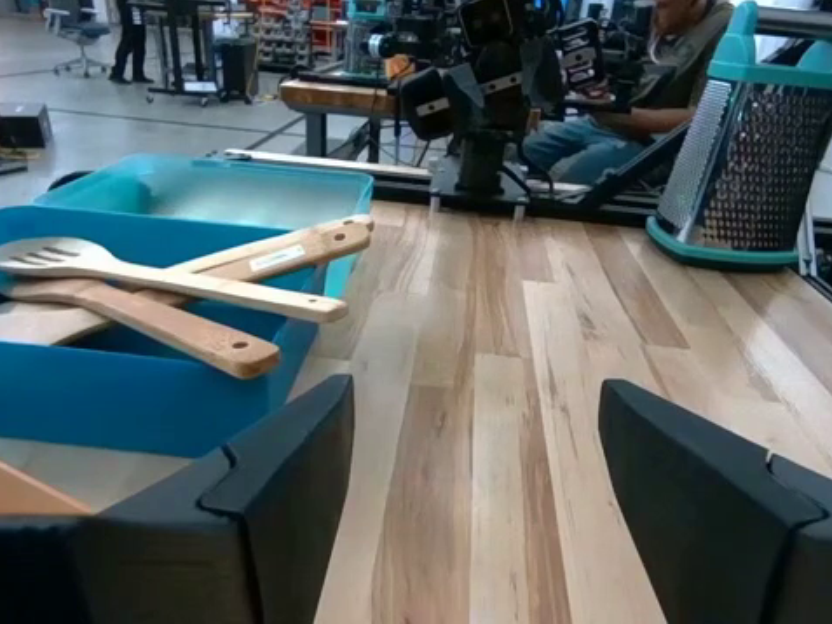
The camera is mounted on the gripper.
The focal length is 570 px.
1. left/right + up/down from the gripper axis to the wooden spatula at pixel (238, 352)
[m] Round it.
You'd move 0.10 m to the left and 0.06 m down.
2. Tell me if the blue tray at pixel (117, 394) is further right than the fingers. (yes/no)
no
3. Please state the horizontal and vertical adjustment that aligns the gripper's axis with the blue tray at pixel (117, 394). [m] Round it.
To center the blue tray at pixel (117, 394) on the tool axis, the gripper moves 0.18 m to the left and 0.09 m down.
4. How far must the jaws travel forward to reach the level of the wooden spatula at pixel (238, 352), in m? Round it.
Close to 0.16 m.
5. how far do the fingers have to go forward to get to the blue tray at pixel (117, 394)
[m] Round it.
Still 0.17 m.
